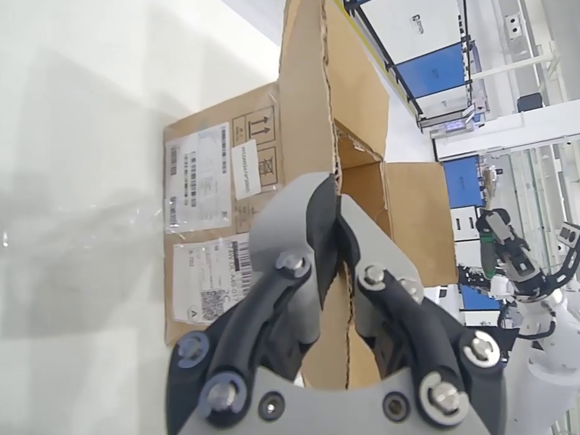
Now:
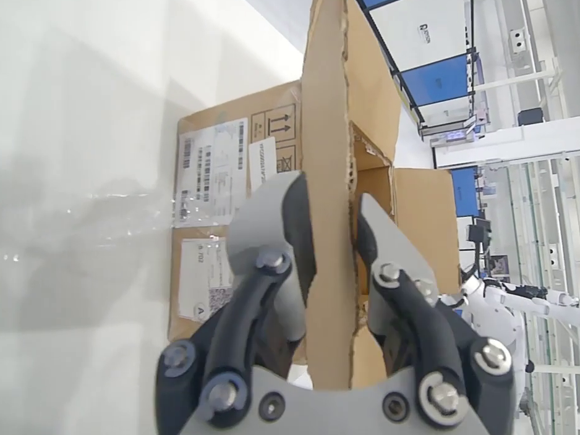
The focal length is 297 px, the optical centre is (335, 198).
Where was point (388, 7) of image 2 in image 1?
[379, 0]
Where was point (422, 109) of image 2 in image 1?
[420, 100]
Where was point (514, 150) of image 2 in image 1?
[515, 137]
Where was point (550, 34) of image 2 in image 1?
[545, 18]
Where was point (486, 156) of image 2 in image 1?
[487, 144]
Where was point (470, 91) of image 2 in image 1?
[467, 80]
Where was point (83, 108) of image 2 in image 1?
[72, 124]
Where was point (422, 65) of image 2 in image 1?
[416, 56]
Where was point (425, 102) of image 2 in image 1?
[422, 93]
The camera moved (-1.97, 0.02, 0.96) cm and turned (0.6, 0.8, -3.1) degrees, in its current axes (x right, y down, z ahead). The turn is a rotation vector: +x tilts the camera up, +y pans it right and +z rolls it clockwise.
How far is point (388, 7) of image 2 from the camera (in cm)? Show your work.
In image 1: (379, 0)
Lens distortion: small
Without the rotation = (379, 0) rotated by (-0.6, -0.8, 3.1) degrees = (385, 7)
Shift in x = 385 - 388 = -3 px, too small to triangulate
Depth ~ 290.2 cm
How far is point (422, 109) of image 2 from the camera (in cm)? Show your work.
In image 1: (420, 100)
Lens distortion: small
Without the rotation = (420, 100) rotated by (-0.6, -0.8, 3.1) degrees = (420, 108)
Shift in x = 420 - 422 = -2 px, too small to triangulate
Depth ~ 492.8 cm
